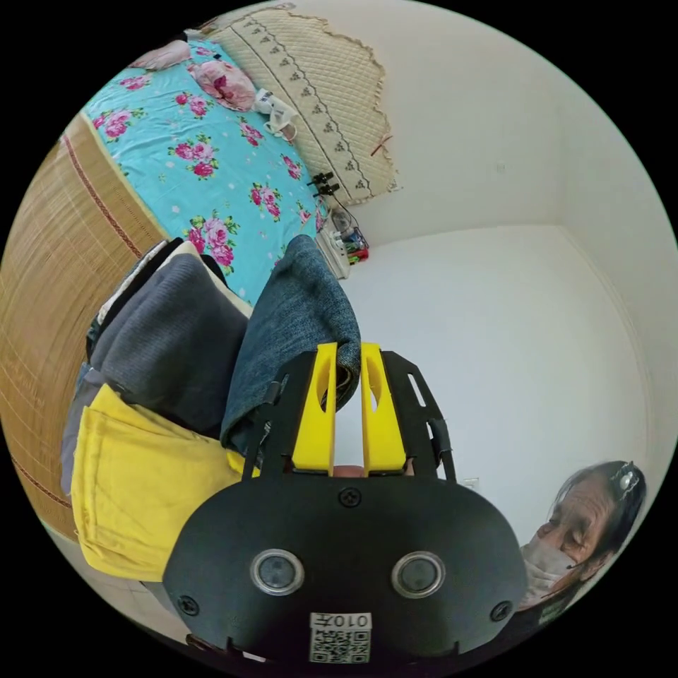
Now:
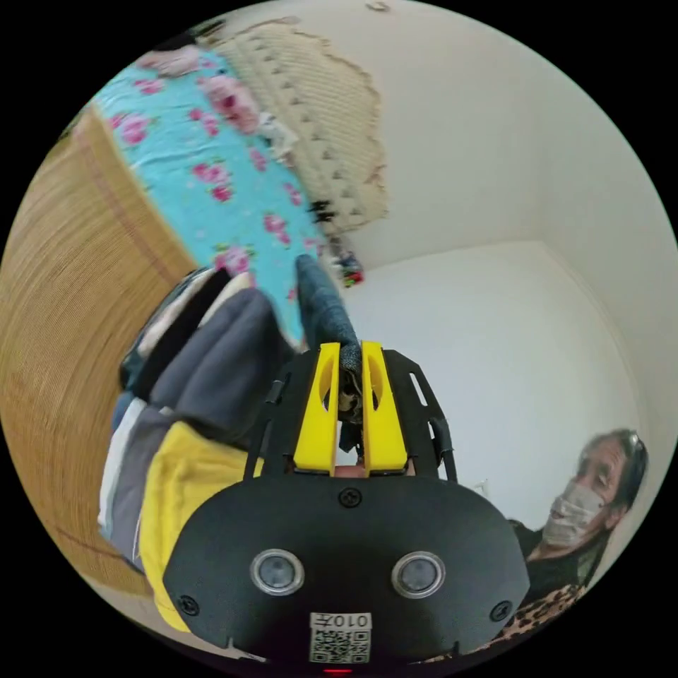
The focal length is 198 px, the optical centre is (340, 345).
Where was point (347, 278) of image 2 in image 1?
[350, 255]
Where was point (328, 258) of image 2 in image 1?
[329, 232]
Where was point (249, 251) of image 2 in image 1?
[230, 223]
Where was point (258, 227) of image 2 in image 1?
[245, 199]
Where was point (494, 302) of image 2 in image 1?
[506, 287]
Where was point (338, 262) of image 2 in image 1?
[341, 237]
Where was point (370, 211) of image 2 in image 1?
[376, 184]
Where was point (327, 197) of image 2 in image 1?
[329, 169]
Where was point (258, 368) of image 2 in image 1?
[175, 333]
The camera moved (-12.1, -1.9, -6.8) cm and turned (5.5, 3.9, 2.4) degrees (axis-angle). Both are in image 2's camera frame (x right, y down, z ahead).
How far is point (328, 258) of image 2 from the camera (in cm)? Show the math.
In image 1: (329, 232)
Lens distortion: too large to triangulate
Estimated depth ≈ 169.9 cm
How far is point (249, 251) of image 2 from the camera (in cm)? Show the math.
In image 1: (230, 223)
Lens distortion: too large to triangulate
Estimated depth ≈ 66.9 cm
